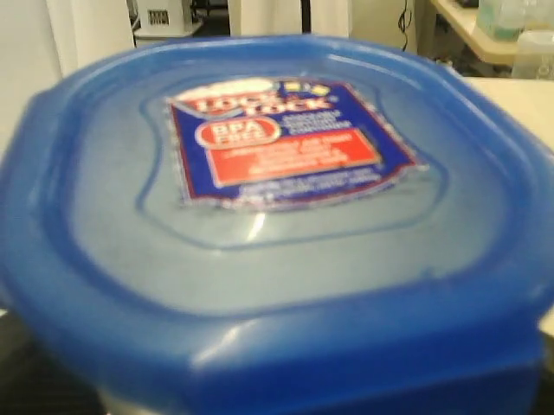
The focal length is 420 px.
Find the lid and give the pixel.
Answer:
(277, 258)

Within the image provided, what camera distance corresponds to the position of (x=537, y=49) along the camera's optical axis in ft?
2.31

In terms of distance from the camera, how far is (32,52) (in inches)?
20.51

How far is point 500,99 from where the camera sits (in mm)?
595

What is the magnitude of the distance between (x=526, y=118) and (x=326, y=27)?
0.48 m

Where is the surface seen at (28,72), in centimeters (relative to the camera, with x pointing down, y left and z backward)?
(-13.9, 29.7, -51.7)

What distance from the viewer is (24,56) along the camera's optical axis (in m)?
0.51

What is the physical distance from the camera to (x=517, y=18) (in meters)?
0.92

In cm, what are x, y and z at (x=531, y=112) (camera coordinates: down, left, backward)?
(-9.7, -33.0, -55.6)

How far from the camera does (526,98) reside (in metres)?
0.59

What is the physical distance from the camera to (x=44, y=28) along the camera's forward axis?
21.15 inches

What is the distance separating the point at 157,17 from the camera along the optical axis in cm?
263.2
